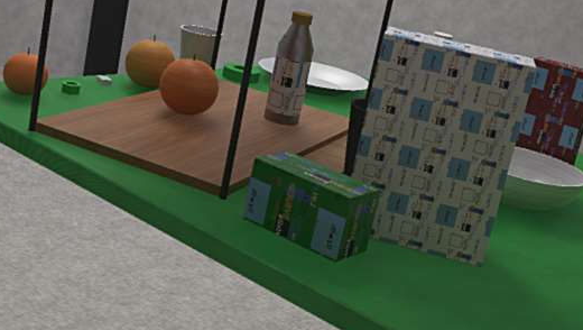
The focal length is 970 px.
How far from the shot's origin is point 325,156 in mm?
1348

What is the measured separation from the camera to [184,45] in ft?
5.30

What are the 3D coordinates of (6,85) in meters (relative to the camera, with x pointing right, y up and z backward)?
(-0.409, 0.113, -1.370)

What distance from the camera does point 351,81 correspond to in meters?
1.81

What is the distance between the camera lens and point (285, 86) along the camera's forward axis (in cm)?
140.7

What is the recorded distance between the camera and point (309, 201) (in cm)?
100.9

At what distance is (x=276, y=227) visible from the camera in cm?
103.9

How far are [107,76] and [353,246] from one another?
63.2 cm

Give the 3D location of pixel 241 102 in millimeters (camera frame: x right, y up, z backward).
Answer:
(-55, 69, -1075)

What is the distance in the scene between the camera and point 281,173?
1.03 meters

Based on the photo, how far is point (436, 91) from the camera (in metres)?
1.03

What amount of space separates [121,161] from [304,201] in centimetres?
26.5

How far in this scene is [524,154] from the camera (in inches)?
55.19

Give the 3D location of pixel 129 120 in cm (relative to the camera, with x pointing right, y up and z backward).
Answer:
(-21.6, 5.9, -128.5)

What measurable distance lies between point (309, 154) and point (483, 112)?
36.2 cm

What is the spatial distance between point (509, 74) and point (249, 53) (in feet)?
0.91
